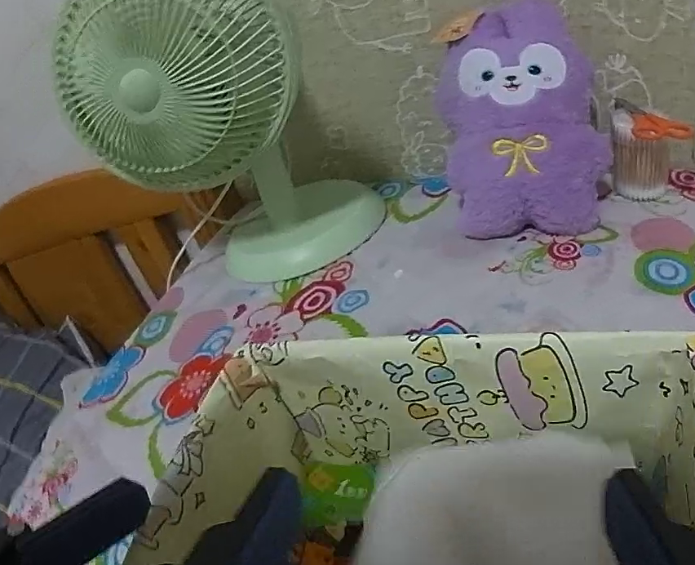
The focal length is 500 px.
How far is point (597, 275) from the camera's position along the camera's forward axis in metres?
0.333

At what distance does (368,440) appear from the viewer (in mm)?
222

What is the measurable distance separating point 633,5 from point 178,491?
1.667 feet

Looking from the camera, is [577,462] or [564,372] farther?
[564,372]

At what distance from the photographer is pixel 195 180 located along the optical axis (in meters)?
0.406

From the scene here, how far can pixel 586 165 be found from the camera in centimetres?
36.4

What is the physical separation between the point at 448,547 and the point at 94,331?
987mm

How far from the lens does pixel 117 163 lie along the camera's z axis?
0.395 meters

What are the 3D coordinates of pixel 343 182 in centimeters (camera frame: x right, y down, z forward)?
(-0.7, -11.0, 54.9)

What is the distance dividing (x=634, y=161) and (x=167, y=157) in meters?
0.389

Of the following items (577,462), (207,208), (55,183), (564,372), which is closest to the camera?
(577,462)

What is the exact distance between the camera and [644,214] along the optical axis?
1.237 ft

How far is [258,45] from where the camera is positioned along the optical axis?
0.321m

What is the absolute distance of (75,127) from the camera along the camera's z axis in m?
0.388

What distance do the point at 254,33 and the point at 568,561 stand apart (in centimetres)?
34.5

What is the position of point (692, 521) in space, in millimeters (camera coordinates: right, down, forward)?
(106, 74, 117)

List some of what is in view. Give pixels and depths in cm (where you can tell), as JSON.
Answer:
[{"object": "yellow cartoon-print box", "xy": [454, 375], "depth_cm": 18.6}, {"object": "green fan", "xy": [184, 97], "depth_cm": 33.4}, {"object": "purple plush toy", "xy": [520, 122], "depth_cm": 36.7}, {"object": "white folded towel", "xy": [495, 546]}]

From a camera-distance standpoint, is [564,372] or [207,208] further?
[207,208]
